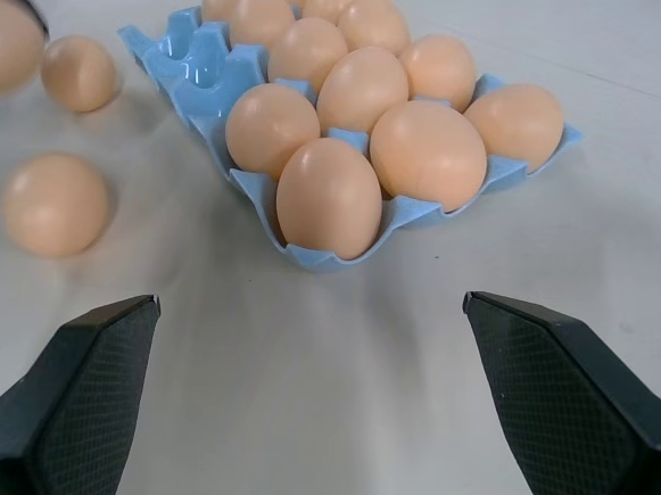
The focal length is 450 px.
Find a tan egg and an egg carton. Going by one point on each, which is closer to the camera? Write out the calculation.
Tan egg: at (56, 196), depth ≈ 18.1 cm
Egg carton: at (190, 63), depth ≈ 26.7 cm
Depths: 18.1 < 26.7
Answer: tan egg
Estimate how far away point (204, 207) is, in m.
0.22
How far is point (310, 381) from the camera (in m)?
0.16
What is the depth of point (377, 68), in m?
0.20
